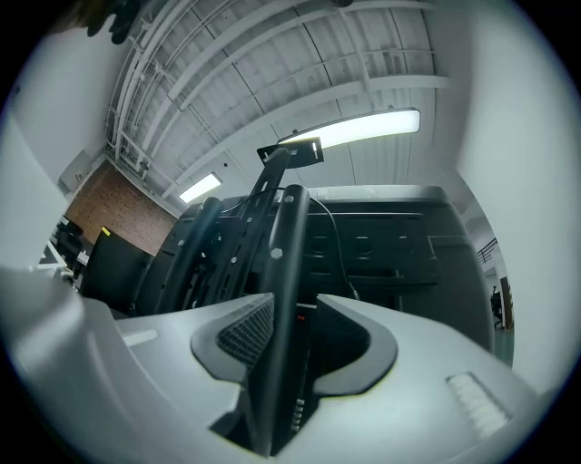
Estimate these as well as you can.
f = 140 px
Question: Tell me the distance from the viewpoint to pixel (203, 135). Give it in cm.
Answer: 137.5

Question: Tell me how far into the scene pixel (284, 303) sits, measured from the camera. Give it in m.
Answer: 0.132

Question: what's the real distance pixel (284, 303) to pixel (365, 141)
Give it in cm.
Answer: 170.8

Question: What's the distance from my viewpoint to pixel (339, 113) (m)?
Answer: 1.057

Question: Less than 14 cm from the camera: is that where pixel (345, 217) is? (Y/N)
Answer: N

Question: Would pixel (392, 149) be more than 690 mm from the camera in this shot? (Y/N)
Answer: Y

